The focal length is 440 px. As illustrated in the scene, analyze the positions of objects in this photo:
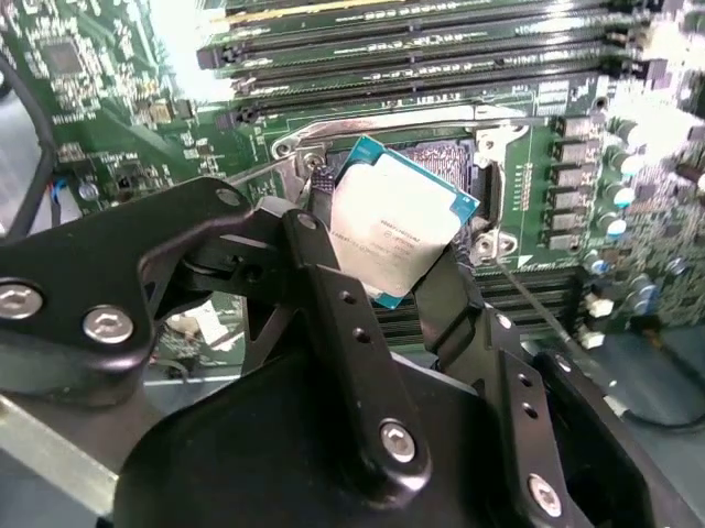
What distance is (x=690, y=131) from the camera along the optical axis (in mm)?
173

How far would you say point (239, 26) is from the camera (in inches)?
5.91

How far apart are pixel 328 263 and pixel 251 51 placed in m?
0.097

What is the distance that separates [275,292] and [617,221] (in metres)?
0.156

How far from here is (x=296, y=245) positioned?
0.327ft

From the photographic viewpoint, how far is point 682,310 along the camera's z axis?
223 millimetres

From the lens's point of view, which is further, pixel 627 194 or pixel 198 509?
pixel 627 194

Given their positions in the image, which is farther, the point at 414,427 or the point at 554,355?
the point at 554,355

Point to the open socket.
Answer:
(441,166)

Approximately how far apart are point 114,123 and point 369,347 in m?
0.154

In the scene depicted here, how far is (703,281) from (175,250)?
0.802ft

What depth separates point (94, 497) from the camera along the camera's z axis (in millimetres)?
57

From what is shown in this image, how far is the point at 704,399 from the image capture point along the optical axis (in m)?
0.191

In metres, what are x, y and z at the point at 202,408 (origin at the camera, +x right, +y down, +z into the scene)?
(-0.021, 0.021, 0.061)

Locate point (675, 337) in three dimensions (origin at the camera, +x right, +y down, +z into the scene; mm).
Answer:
(169, 39, 225)

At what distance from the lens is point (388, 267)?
154 mm

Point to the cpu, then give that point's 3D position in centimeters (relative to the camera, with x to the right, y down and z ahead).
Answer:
[390, 224], at (1.3, -1.2, 14.5)

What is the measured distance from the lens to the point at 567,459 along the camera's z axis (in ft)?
0.317

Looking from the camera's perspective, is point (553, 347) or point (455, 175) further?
point (553, 347)
